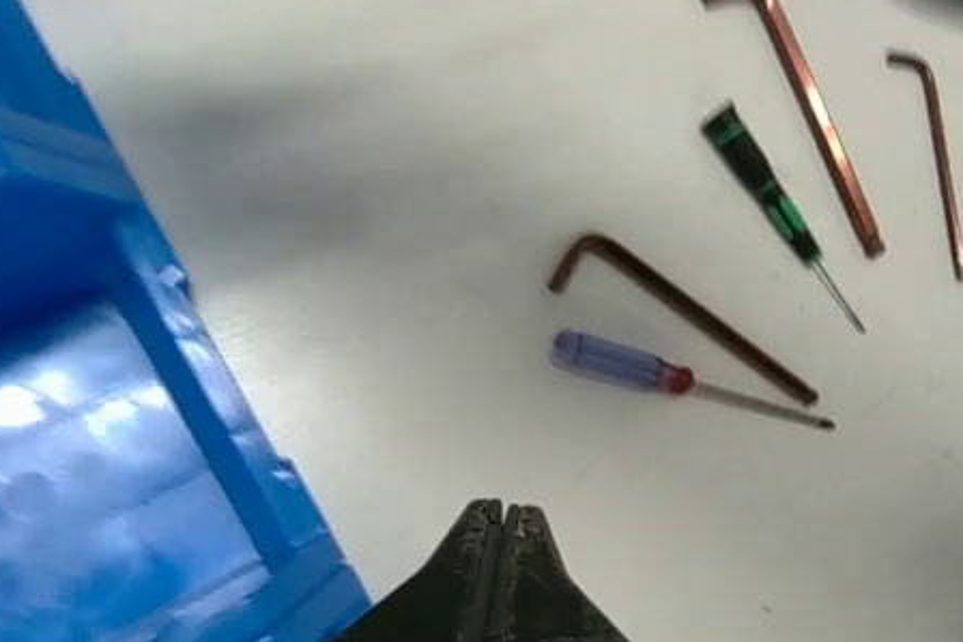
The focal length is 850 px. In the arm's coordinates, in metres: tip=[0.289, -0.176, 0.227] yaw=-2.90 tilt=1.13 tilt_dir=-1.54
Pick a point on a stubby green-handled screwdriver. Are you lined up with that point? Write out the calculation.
Stubby green-handled screwdriver: at (727, 132)
Going straight down, the gripper lands at: (340, 558)
Error right in the image ≈ 0.202 m
Error up in the image ≈ 0.232 m
Image right, in the arm's axes = (cos(yaw), sin(yaw)) = (cos(-2.90), sin(-2.90)) = (-0.971, -0.239)
Image up, in the arm's axes = (-sin(yaw), cos(yaw)) = (0.239, -0.971)
Move = error right * image right + error up * image up = 0.202 * (-0.971, -0.239) + 0.232 * (0.239, -0.971) = (-0.141, -0.274) m
Goal = tip + move = (0.289, -0.176) + (-0.141, -0.274) = (0.148, -0.450) m
Length of the move = sqrt((-0.141)^2 + (-0.274)^2) = 0.308 m
Lined up (within 0.02 m)? 0.308 >= 0.02, so no
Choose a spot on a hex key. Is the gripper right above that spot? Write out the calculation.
Hex key: at (592, 243)
Going straight down, the gripper lands at: (340, 558)
Error right in the image ≈ 0.127 m
Error up in the image ≈ 0.158 m
Image right, in the arm's axes = (cos(yaw), sin(yaw)) = (cos(-2.90), sin(-2.90)) = (-0.971, -0.239)
Image up, in the arm's axes = (-sin(yaw), cos(yaw)) = (0.239, -0.971)
Move = error right * image right + error up * image up = 0.127 * (-0.971, -0.239) + 0.158 * (0.239, -0.971) = (-0.086, -0.184) m
Goal = tip + move = (0.289, -0.176) + (-0.086, -0.184) = (0.203, -0.360) m
Length of the move = sqrt((-0.086)^2 + (-0.184)^2) = 0.203 m
Lined up (within 0.02 m)? 0.203 >= 0.02, so no
